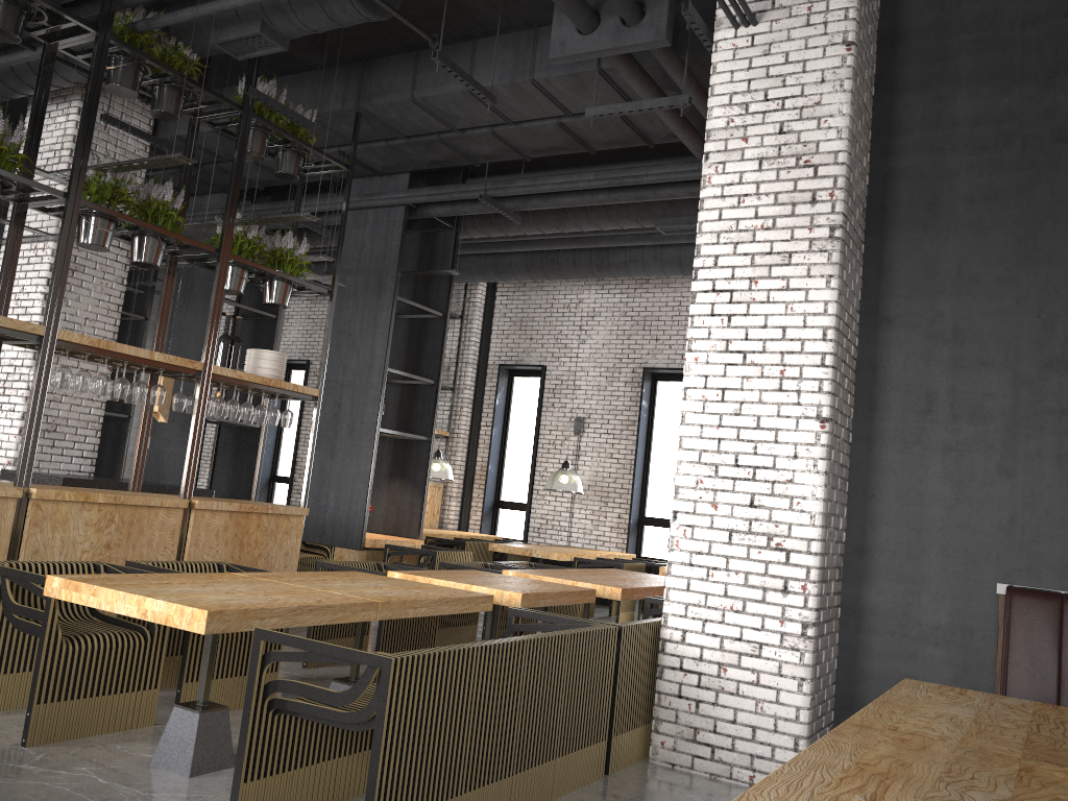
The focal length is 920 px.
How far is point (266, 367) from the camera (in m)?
7.67
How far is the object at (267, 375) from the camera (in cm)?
767.7
